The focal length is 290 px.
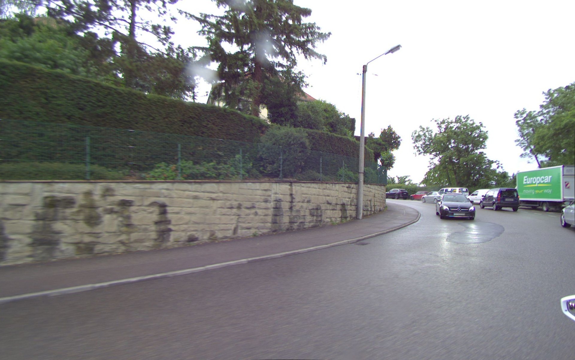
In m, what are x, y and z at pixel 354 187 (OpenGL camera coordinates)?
(3.45, -0.26, -15.70)

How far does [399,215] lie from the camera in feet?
58.0

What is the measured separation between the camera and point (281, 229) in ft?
35.9

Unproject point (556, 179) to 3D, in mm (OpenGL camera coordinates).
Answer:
(19870, 184, -21929)

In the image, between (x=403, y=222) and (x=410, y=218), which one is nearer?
(x=403, y=222)

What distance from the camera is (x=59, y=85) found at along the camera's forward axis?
7.23 m

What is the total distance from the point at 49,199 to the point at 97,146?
1.72m

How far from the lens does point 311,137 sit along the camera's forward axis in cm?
1348

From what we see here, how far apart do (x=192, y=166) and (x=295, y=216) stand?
439cm

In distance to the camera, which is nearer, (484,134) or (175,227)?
(175,227)

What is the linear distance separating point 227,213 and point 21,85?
583cm

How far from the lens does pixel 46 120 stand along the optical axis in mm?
7105

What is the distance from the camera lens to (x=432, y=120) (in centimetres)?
4658

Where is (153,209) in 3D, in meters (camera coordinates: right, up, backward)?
(-3.67, -0.70, -7.93)

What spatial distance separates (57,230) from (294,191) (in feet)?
24.2

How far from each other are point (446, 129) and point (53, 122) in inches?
1871

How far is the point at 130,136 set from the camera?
8205 mm

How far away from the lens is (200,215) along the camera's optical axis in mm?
8687

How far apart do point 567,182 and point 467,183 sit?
21576 millimetres

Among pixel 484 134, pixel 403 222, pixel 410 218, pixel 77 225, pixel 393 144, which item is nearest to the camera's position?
pixel 77 225

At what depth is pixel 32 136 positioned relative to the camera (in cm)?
693

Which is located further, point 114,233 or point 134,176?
point 134,176

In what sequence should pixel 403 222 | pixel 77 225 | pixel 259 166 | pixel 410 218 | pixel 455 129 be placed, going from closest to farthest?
pixel 77 225 < pixel 259 166 < pixel 403 222 < pixel 410 218 < pixel 455 129
